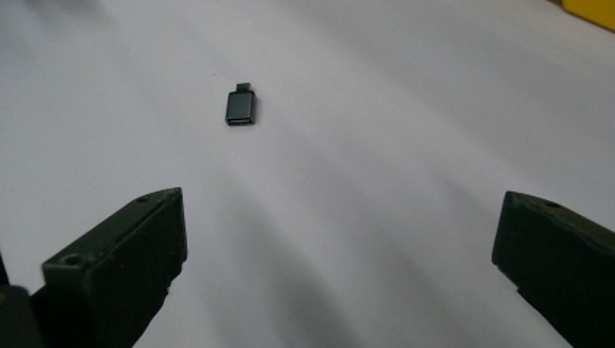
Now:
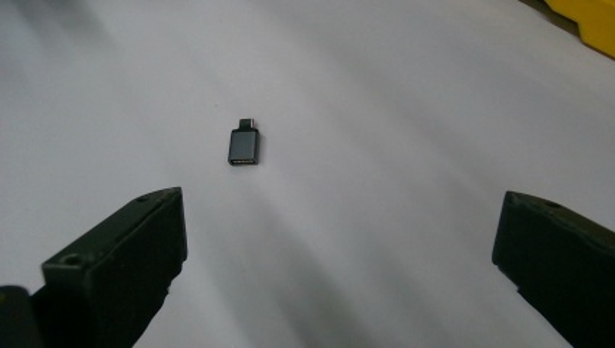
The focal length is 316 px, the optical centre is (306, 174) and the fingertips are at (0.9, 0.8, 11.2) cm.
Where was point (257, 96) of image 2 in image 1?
[254, 64]
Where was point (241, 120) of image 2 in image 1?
[237, 85]
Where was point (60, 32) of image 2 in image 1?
[61, 13]
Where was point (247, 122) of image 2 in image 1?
[244, 86]
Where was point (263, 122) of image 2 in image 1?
[259, 86]
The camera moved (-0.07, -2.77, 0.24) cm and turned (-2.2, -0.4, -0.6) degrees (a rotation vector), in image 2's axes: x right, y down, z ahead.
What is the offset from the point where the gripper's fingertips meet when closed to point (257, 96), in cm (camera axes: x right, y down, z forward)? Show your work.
Same point in image 1: (254, 64)
Lens distortion: small
Without the rotation = (254, 64) rotated by (2.2, 0.4, 0.6) degrees = (257, 50)
Shift in y = 50 - 96 = -46 px
Pixels from centre = 50 - 174 = -124 px
Depth = (focal length · move down - pixels from centre · move ahead) / shift = (316 · (-2.77) - (-124) · 0.24) / (-46) = (-875.32 - (-29.76)) / (-46) = -845.56 / (-46) = 18.4 cm
Right of the camera = (x - centre x) · depth / focal length = (257 - 306) · 18.4 / 316 = -2.9 cm
Down from the camera = (y - centre y) · depth / focal length = (96 - 174) · 18.4 / 316 = -4.5 cm
Offset = (right, down, depth) - fingertips = (-2.9, -4.5, 18.4) - (0.9, 0.8, 11.2) = (-3.8, -5.3, 7.2) cm
Would closing now pinch that exact spot? no
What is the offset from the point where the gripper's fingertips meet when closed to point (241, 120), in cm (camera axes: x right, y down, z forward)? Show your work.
Same point in image 1: (237, 85)
Lens distortion: small
Without the rotation = (237, 85) rotated by (2.2, 0.4, 0.6) degrees = (240, 71)
Shift in y = 71 - 120 = -49 px
Pixels from centre = 71 - 174 = -103 px
Depth = (focal length · move down - pixels from centre · move ahead) / shift = (316 · (-2.77) - (-103) · 0.24) / (-49) = (-875.32 - (-24.72)) / (-49) = -850.6 / (-49) = 17.4 cm
Right of the camera = (x - centre x) · depth / focal length = (241 - 306) · 17.4 / 316 = -3.6 cm
Down from the camera = (y - centre y) · depth / focal length = (120 - 174) · 17.4 / 316 = -3.0 cm
Offset = (right, down, depth) - fingertips = (-3.6, -3.0, 17.4) - (0.9, 0.8, 11.2) = (-4.5, -3.8, 6.2) cm
Would closing now pinch that exact spot? no
